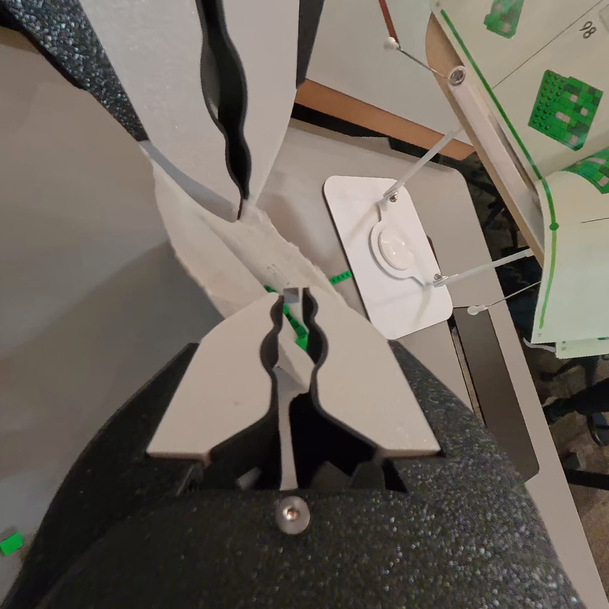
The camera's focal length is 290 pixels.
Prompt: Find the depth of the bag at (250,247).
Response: 142 millimetres

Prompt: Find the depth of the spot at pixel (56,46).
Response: 65 millimetres

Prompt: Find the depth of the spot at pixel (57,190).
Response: 230 millimetres

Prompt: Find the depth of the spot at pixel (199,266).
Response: 141 millimetres

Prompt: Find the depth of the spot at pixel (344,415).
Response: 70 millimetres

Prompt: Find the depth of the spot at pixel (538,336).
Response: 237 millimetres

